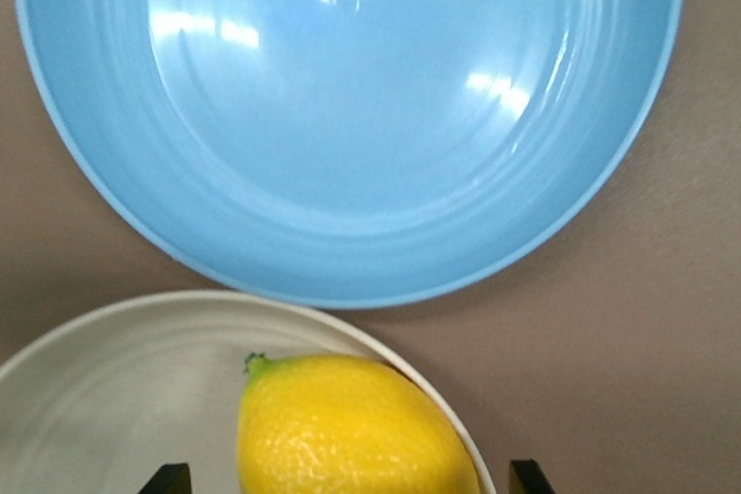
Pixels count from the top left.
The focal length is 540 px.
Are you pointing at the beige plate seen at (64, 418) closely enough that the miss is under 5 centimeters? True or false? false
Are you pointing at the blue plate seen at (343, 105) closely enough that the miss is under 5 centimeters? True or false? false
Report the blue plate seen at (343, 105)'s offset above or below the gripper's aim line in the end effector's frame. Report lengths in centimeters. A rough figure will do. You'd move 11 centimeters up.
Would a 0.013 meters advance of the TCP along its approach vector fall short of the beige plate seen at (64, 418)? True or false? true
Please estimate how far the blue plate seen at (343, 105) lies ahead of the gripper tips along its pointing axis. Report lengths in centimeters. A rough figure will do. Something like 3 centimeters.
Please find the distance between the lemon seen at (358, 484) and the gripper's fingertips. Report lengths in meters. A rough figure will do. I'd put it at 0.02 meters.
